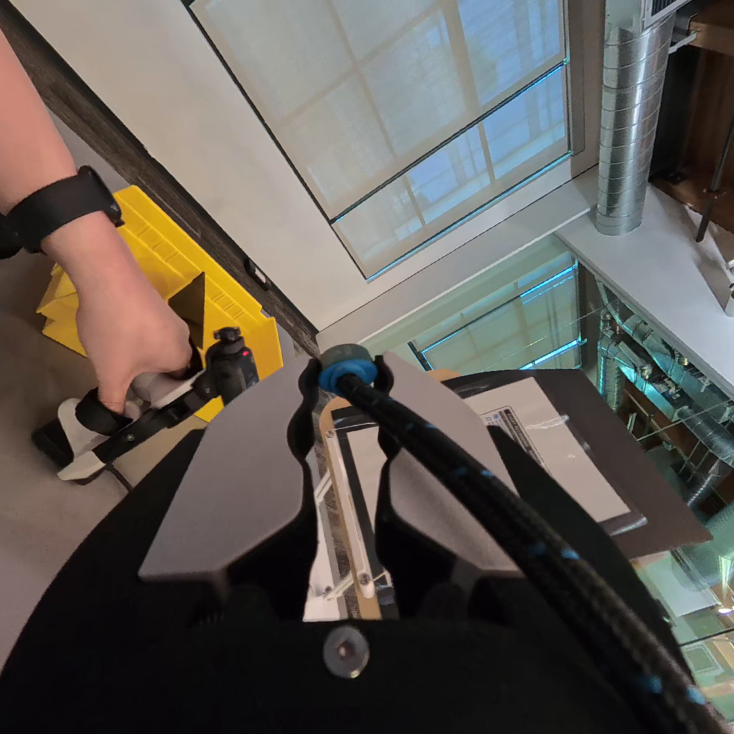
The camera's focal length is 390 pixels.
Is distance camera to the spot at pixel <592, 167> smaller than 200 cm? No
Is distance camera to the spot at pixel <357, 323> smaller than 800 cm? Yes
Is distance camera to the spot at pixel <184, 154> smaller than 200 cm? No
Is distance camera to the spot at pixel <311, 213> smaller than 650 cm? Yes
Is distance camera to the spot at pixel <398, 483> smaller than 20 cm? Yes
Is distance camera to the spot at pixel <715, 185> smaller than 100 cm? No
